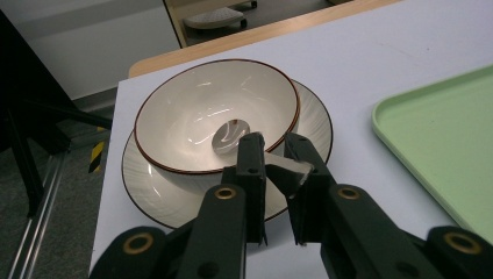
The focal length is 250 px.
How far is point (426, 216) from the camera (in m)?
0.172
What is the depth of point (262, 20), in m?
1.742
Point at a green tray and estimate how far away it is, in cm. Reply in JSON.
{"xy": [434, 120], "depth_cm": 22.5}
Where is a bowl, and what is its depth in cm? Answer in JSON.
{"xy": [227, 92], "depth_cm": 21.3}
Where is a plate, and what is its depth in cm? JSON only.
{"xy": [163, 200], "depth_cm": 19.1}
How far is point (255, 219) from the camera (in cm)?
7.9
